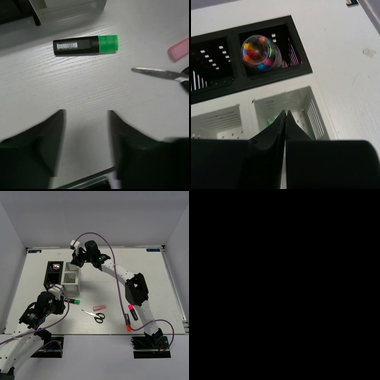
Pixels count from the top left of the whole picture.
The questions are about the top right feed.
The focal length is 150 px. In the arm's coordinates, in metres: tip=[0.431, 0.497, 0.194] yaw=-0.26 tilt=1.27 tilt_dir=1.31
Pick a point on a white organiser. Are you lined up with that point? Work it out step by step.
White organiser: pixel (318, 113)
Going straight down, the gripper lands at: (288, 137)
Gap right in the picture ≈ 0.040 m
Gap up in the picture ≈ 0.014 m
Picture right, in the arm's axes = (cos(yaw), sin(yaw)) = (cos(-0.26), sin(-0.26)) = (0.966, -0.257)
Picture up, in the arm's axes = (-sin(yaw), cos(yaw)) = (0.257, 0.966)
Move = gap right × picture right + gap up × picture up = 0.040 × (0.966, -0.257) + 0.014 × (0.257, 0.966) = (0.042, 0.003) m
New position = tip + move = (0.431, 0.497) + (0.042, 0.003) = (0.473, 0.500) m
Length of the move = √(0.042² + 0.003²) = 0.042 m
Lined up (within 0.02 m)? 0.042 ≥ 0.02, so no
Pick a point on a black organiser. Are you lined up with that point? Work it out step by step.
Black organiser: pixel (304, 70)
Going straight down, the gripper lands at: (288, 137)
Gap right in the picture ≈ 0.022 m
Gap up in the picture ≈ 0.070 m
Picture right, in the arm's axes = (cos(yaw), sin(yaw)) = (cos(-0.26), sin(-0.26)) = (0.966, -0.257)
Picture up, in the arm's axes = (-sin(yaw), cos(yaw)) = (0.257, 0.966)
Move = gap right × picture right + gap up × picture up = 0.022 × (0.966, -0.257) + 0.070 × (0.257, 0.966) = (0.039, 0.062) m
New position = tip + move = (0.431, 0.497) + (0.039, 0.062) = (0.470, 0.559) m
Length of the move = √(0.039² + 0.062²) = 0.073 m
Lined up (within 0.02 m)? 0.073 ≥ 0.02, so no
